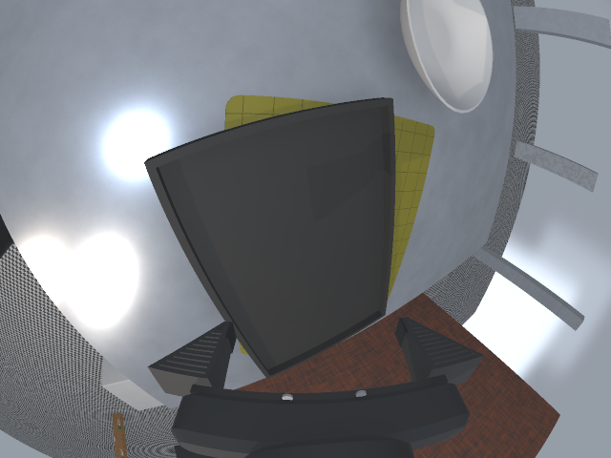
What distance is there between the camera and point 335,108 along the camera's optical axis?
0.169 metres

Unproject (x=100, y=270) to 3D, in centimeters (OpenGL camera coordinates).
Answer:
(-16.7, -3.4, -14.9)

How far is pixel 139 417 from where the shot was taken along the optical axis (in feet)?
4.417

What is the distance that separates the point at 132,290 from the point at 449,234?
445 millimetres

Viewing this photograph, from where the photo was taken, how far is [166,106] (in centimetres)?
12.8

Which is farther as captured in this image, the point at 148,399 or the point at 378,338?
the point at 148,399

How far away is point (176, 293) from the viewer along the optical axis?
7.56 inches

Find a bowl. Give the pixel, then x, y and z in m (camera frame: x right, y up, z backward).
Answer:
(450, 49), at (0.170, 0.211, -0.198)

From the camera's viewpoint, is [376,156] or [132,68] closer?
[132,68]

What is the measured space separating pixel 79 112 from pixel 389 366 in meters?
0.794

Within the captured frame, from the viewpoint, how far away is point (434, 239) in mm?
351

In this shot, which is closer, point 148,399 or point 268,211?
point 268,211

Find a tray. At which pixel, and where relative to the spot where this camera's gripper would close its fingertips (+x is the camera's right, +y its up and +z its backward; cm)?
(288,224), offset (-2.2, 7.0, -6.3)

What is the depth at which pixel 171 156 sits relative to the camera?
0.134 metres

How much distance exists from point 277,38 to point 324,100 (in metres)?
0.062

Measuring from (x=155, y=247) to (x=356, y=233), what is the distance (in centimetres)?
19.3

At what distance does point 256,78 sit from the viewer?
0.481ft

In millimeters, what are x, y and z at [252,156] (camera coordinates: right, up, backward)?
(-38, 52, -170)

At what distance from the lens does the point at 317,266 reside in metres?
0.250
